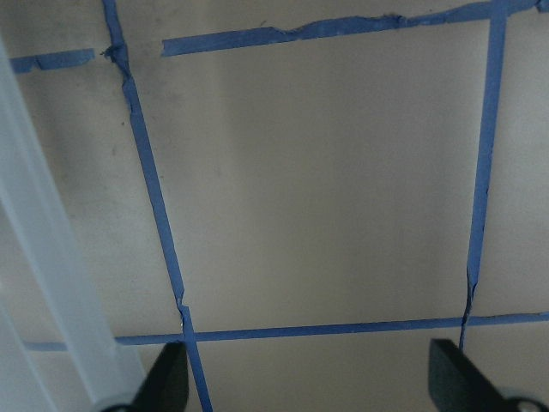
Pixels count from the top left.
Query: Are the camera and pixel (468, 230) separated by more than 50 centimeters?
Result: no
Query: Which is closer to the camera if you compare pixel (58, 22) and pixel (514, 231)?
Result: pixel (58, 22)
Query: pixel (152, 190) vs pixel (449, 378), which is further away
Result: pixel (152, 190)
Query: How far apart are pixel (449, 378) and pixel (58, 22) in real space, point to point? Measure in centimeters.
Result: 28.8 centimeters
Query: Estimate how far pixel (514, 231) lies from pixel (359, 154) in the physical scene. Measure in centimeters.
Result: 13.4 centimeters
Query: Report the depth value at pixel (359, 154). Measure in centimeters.
Result: 27.9 centimeters
